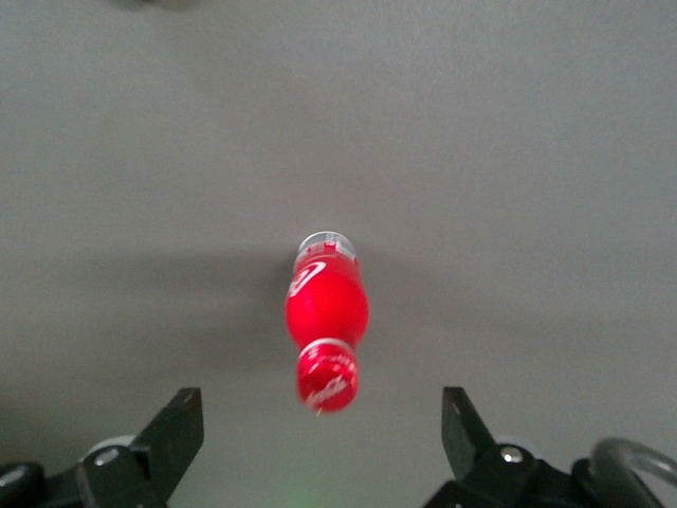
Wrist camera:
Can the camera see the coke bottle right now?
Yes

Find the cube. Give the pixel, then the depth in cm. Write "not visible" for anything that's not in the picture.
not visible

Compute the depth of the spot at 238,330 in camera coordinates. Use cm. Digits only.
35.9

